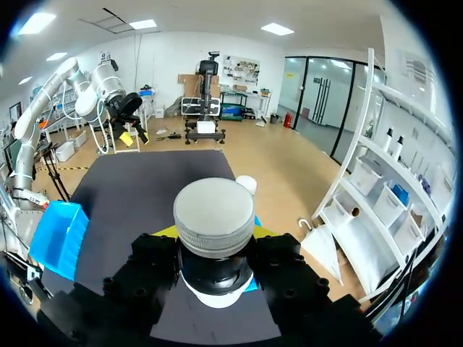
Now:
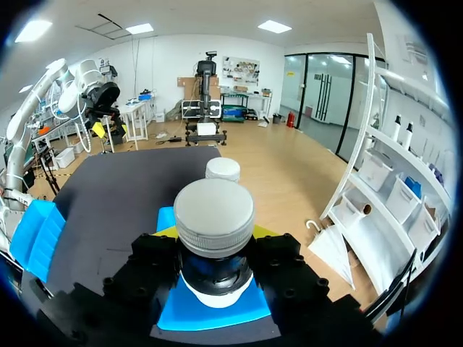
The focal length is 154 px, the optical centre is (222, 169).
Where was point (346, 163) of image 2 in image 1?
[340, 165]
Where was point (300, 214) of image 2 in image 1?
[293, 213]
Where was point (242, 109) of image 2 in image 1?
[241, 108]
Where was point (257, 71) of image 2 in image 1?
[257, 71]
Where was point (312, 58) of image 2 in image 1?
[313, 62]
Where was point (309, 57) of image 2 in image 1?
[310, 60]
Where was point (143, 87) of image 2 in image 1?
[144, 83]
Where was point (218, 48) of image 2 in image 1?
[220, 47]
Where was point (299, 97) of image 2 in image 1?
[297, 98]
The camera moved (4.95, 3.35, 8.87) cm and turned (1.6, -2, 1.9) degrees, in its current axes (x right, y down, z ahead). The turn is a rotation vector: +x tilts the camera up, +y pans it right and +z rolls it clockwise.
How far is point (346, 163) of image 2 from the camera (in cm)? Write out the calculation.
In image 1: (340, 165)
Lens distortion: too large to triangulate
Depth ≈ 239.9 cm
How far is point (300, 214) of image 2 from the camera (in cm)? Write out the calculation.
In image 1: (293, 213)
Lens distortion: too large to triangulate
Depth ≈ 136.0 cm
